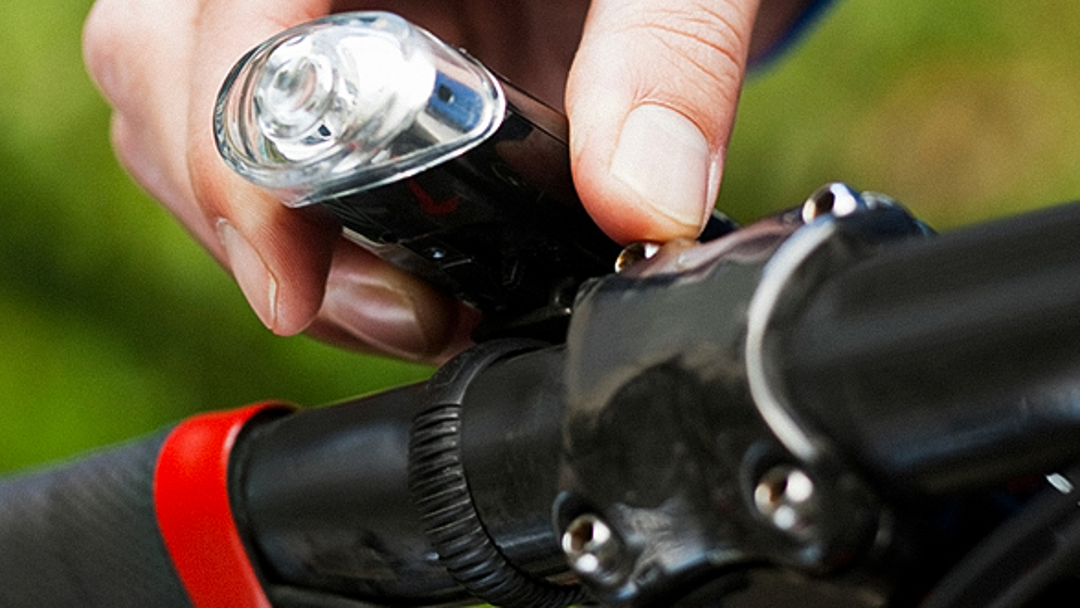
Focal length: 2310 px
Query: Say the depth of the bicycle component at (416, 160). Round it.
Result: 30 cm
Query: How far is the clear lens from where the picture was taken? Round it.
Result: 30 cm
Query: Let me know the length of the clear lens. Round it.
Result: 4 cm
